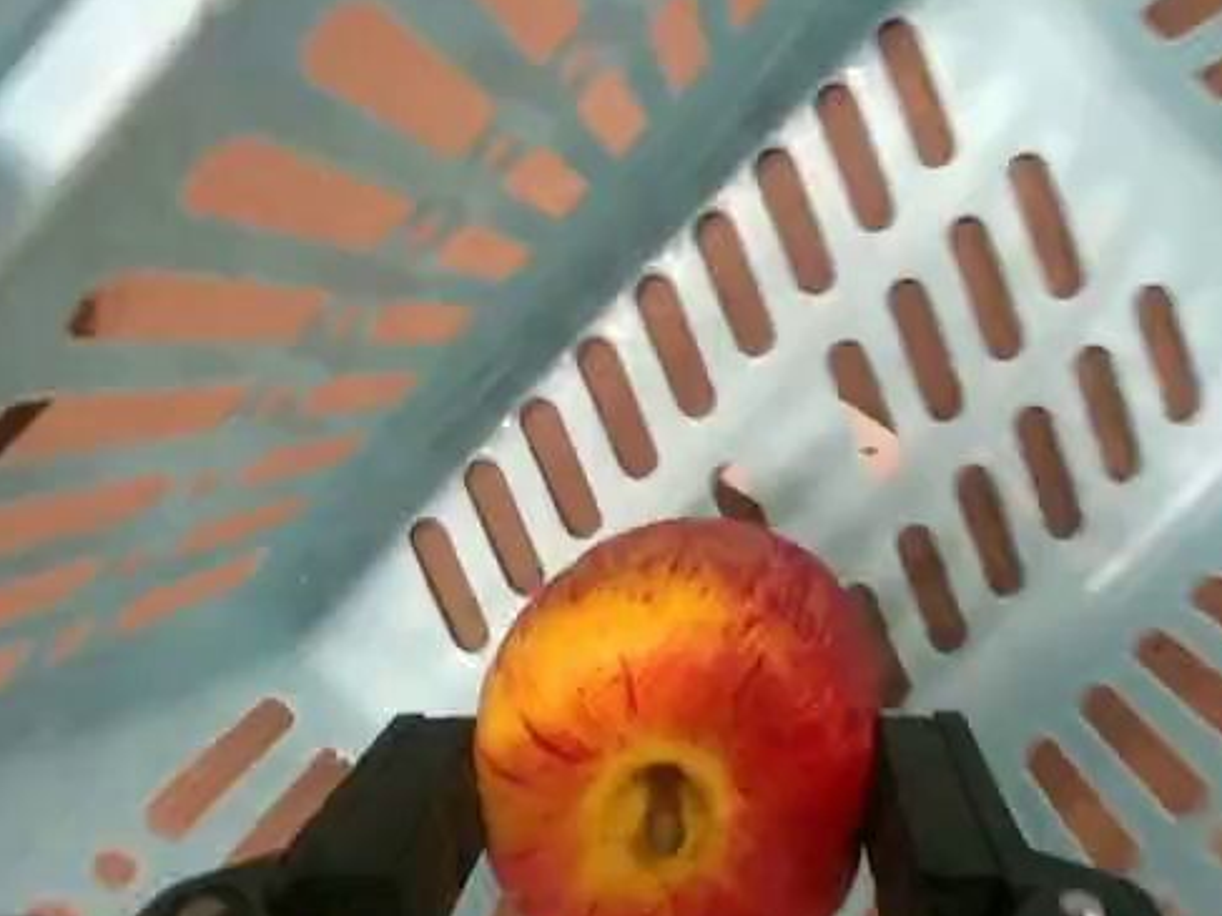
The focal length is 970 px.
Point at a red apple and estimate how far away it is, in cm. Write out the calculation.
Position in the image: (678, 751)
Edges: (475, 754), (874, 754)
Apparent span = 874 − 475 = 399 px
Real span ≈ 5.2 cm
Distance = focal length × real span ÷ apparent span = 970 × 5.2 ÷ 399 = 12.6 cm
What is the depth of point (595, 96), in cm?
17.4
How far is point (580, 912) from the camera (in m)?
0.123
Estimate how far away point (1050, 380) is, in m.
0.253
